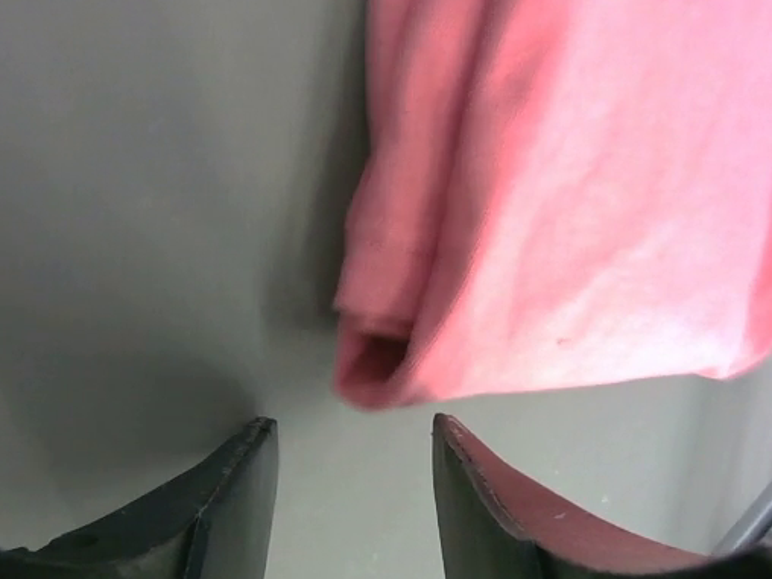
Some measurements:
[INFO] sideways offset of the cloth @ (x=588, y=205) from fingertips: 6.3 centimeters to the right.
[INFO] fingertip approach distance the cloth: 5.0 centimeters.
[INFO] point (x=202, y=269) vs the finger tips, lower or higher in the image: Higher.
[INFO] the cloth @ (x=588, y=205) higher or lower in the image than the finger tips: Higher.
